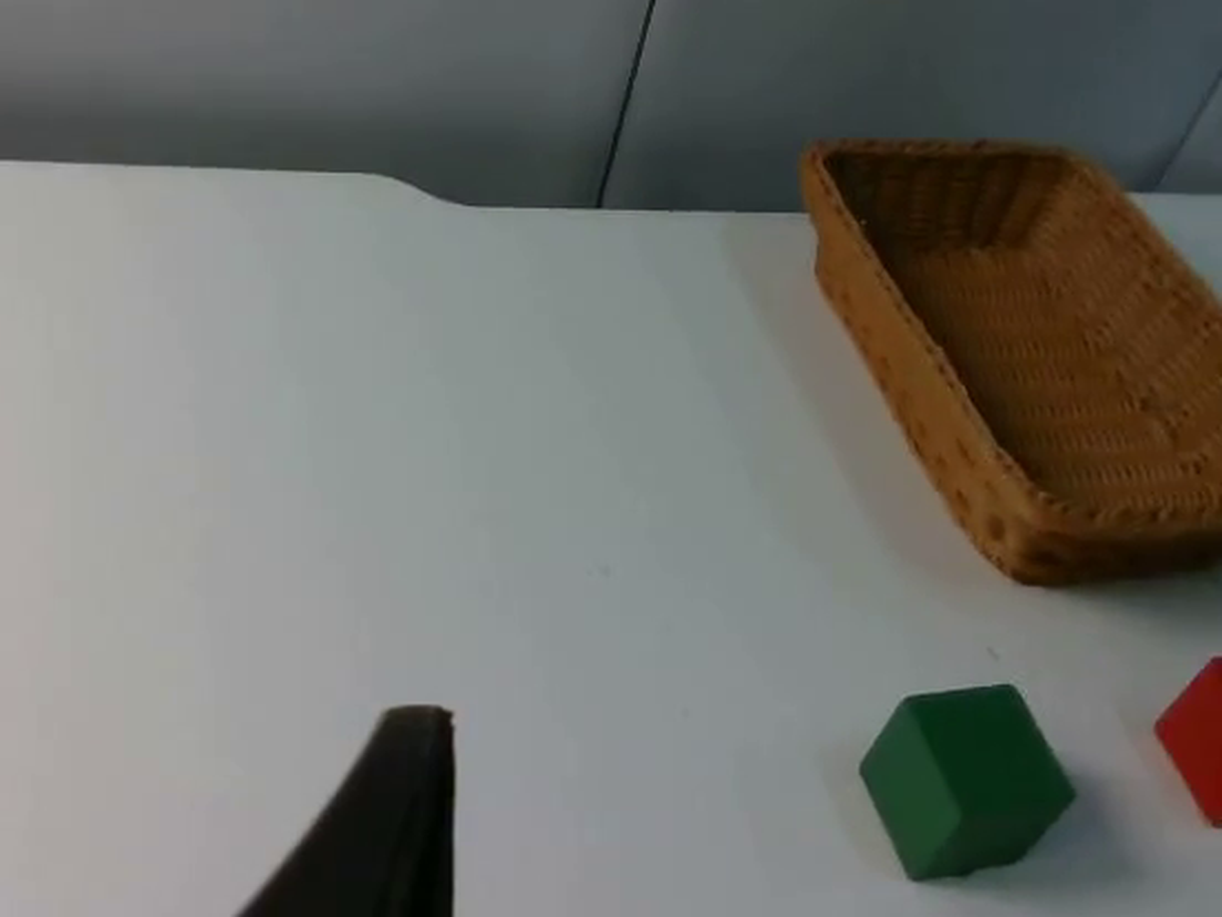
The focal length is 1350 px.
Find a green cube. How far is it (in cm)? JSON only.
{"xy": [968, 785], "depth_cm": 48.8}
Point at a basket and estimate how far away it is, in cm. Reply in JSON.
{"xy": [1037, 339], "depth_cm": 77.7}
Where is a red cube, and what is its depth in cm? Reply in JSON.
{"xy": [1185, 716], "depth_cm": 57.1}
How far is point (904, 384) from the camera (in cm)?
68.8
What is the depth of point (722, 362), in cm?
72.1
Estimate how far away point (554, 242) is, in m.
0.775
